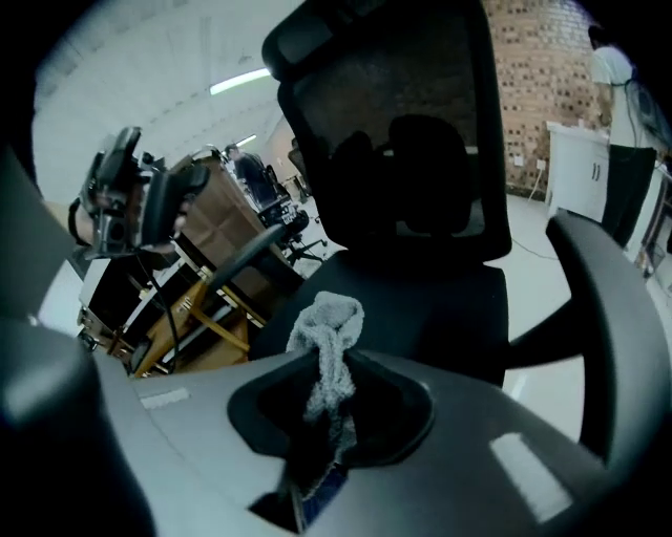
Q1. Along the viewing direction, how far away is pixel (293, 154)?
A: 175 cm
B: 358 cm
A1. A

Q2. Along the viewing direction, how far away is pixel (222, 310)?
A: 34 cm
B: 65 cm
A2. B

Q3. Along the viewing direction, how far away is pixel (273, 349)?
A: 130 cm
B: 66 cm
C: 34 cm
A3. C

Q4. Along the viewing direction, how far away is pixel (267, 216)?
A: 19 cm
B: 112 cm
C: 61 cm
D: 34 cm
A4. B

